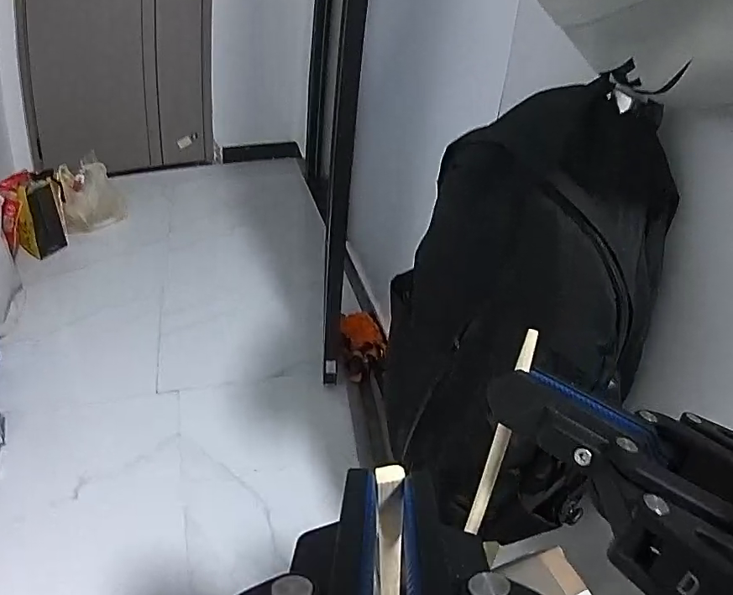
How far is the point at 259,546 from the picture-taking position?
0.80 meters

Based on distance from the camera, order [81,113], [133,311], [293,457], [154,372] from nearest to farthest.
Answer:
[293,457]
[154,372]
[133,311]
[81,113]

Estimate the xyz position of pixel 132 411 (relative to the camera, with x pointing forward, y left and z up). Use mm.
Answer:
(1028, 514, -236)

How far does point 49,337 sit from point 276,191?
108.9cm

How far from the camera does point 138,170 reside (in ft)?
7.15

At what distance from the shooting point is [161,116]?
2091 mm

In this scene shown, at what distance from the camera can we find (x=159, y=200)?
1913mm

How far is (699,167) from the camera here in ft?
1.09

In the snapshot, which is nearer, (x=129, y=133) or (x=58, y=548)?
(x=58, y=548)

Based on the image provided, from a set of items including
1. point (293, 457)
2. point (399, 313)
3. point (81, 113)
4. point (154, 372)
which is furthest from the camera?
point (81, 113)

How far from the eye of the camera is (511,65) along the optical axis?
0.59 metres

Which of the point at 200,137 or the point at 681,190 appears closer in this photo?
the point at 681,190

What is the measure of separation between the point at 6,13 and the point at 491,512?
240.3cm

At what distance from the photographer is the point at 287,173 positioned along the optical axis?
2.19 meters

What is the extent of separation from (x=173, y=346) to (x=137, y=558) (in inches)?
22.63

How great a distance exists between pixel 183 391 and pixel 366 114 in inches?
30.73

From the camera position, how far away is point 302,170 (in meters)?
2.20

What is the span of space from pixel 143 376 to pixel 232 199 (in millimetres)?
993

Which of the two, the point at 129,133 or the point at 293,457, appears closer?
the point at 293,457

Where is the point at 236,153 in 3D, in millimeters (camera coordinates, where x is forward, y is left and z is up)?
(2282, 598, 676)

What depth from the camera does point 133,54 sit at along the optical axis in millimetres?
1881

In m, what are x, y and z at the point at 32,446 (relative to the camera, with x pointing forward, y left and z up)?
(0.909, 0.723, -0.295)

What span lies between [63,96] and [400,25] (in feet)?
5.65
